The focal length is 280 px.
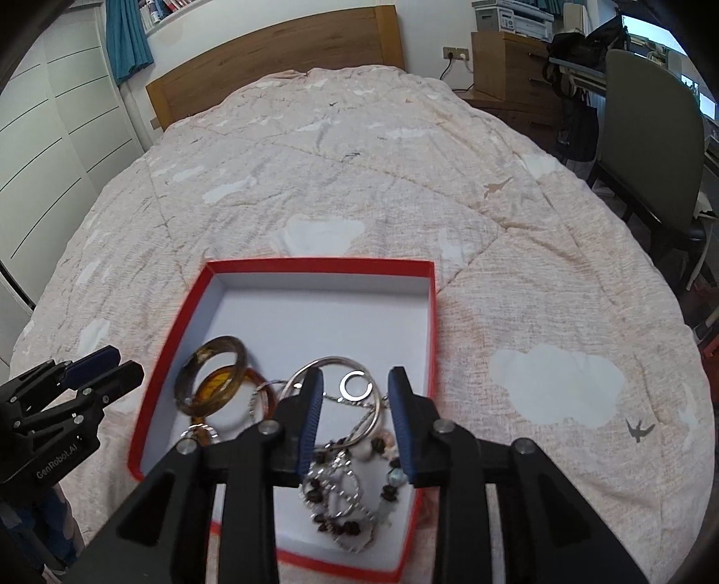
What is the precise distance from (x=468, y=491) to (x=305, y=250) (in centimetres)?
25.3

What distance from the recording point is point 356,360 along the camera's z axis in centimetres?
19.3

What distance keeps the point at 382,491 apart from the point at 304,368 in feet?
0.34

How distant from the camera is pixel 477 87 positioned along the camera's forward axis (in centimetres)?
118.1

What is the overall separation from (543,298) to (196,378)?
0.30 m

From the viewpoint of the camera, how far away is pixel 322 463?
153 mm

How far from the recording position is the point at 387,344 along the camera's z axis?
0.642 ft

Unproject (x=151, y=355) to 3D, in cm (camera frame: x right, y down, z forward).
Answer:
(-20.5, 5.3, 21.8)

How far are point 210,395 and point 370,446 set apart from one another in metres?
0.12

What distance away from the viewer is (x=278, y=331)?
21.7cm

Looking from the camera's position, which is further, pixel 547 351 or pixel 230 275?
pixel 230 275

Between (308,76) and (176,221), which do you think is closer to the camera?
(176,221)

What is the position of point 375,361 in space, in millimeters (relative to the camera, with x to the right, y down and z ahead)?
(14, 41, 190)

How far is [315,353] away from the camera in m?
0.20

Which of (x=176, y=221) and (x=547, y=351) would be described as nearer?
(x=547, y=351)

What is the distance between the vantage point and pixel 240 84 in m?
1.12

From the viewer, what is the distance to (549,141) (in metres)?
1.09
